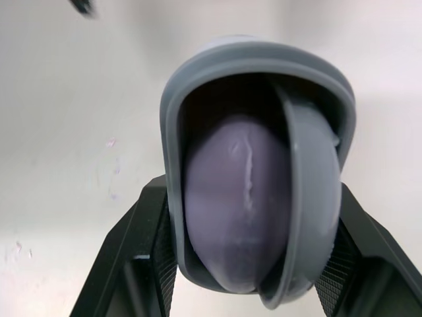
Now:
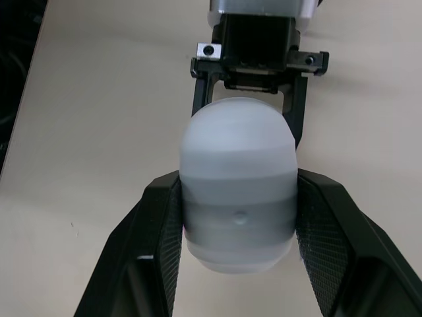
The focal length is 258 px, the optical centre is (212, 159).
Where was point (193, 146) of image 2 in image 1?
moved
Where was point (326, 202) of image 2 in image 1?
on the gripper
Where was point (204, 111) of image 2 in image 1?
moved
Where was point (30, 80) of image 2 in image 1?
out of view
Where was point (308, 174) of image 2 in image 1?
on the gripper
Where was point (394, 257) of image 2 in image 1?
on the gripper
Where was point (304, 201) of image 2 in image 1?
on the gripper
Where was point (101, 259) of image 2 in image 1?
on the gripper
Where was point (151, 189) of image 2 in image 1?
on the gripper
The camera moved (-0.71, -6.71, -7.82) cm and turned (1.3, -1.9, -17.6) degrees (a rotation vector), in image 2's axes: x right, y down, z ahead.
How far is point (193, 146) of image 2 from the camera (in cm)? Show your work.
Same point in image 1: it moved, so can't triangulate
Depth ≈ 8.2 cm
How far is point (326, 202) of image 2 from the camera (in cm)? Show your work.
Same point in image 1: it moves with the camera, so can't triangulate
Depth ≈ 6.7 cm
